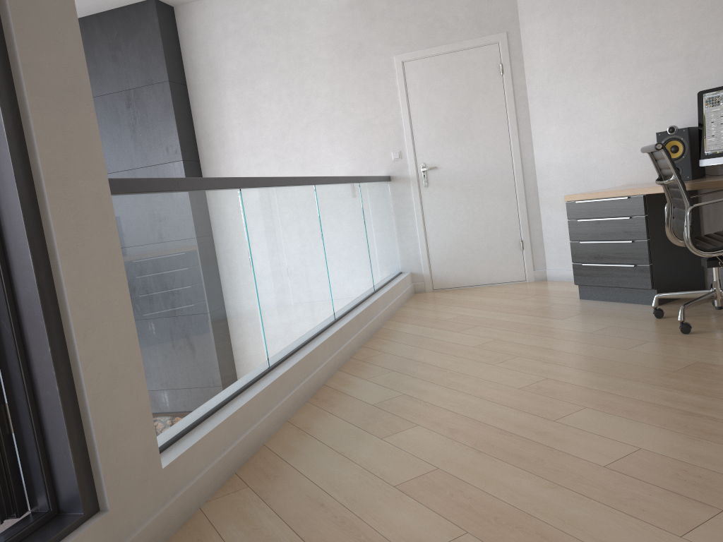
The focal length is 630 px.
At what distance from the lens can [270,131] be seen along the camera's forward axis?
5938 mm

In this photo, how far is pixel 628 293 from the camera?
13.5 feet

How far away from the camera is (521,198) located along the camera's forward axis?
541 centimetres

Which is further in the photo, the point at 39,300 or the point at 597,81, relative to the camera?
the point at 597,81

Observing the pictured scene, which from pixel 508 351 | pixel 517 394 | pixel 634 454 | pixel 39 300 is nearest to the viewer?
pixel 39 300

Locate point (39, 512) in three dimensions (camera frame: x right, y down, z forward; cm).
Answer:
(-85, 64, 165)

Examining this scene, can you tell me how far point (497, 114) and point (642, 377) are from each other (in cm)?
324

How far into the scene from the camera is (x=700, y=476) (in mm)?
1804

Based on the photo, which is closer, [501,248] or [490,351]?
[490,351]

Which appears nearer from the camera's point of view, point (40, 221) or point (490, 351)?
point (40, 221)

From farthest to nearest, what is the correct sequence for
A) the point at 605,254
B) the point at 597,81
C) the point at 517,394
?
the point at 597,81 > the point at 605,254 > the point at 517,394

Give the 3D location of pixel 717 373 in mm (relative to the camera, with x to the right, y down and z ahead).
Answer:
(1481, 427, 2603)

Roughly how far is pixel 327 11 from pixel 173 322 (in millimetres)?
4254

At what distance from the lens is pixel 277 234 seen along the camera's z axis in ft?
10.4

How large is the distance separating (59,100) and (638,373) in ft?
8.06

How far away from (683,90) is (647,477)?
124 inches

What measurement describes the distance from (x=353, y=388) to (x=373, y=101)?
3.28 metres

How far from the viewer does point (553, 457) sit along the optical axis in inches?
80.9

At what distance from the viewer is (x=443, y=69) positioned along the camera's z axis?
5435 millimetres

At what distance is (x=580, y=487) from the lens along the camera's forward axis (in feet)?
6.03

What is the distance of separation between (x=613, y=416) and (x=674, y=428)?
223 millimetres

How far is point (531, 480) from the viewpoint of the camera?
1919mm

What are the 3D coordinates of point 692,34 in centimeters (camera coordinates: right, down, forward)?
(211, -151, 399)
